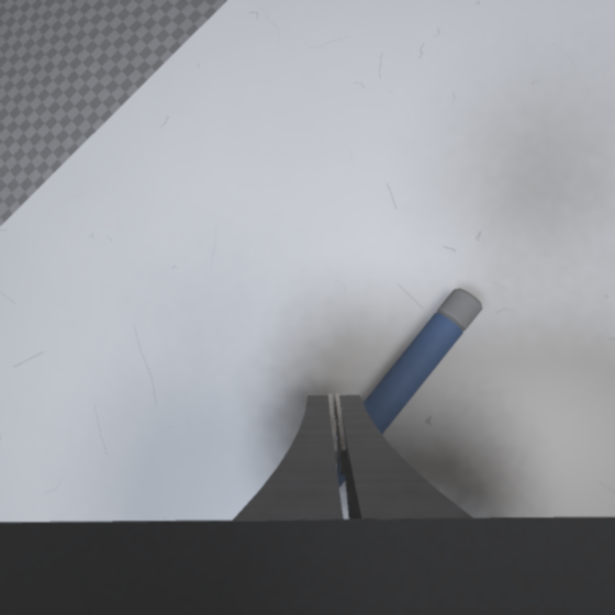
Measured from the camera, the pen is 13.1 cm away.
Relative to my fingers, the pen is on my right.
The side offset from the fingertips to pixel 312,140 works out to 0.5 cm left.
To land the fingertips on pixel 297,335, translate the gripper 1.1 cm left, 0.4 cm up and 3.7 cm forward.
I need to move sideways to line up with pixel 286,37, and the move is 1.6 cm left.
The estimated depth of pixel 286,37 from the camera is 17.9 cm.
